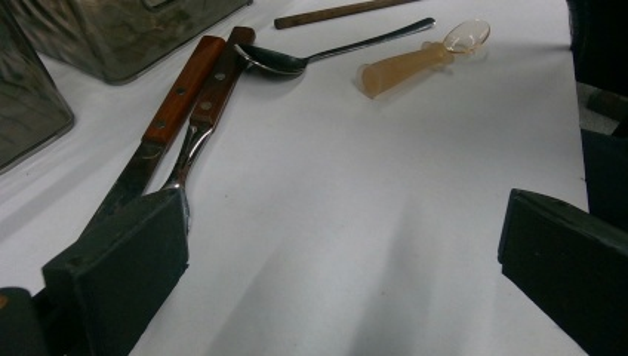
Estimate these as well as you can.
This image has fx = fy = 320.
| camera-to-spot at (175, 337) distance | 11 cm |
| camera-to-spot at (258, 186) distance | 16 cm |
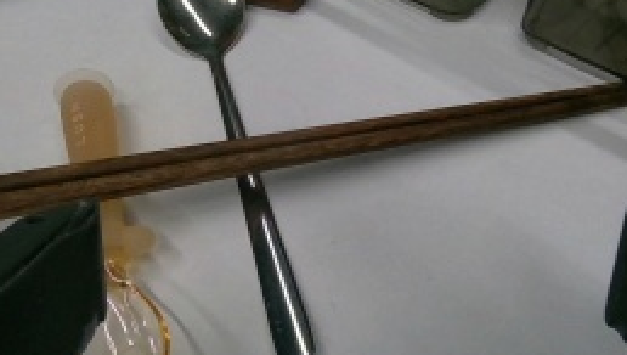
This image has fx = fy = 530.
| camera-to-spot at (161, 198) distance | 17 cm |
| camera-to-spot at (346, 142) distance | 16 cm |
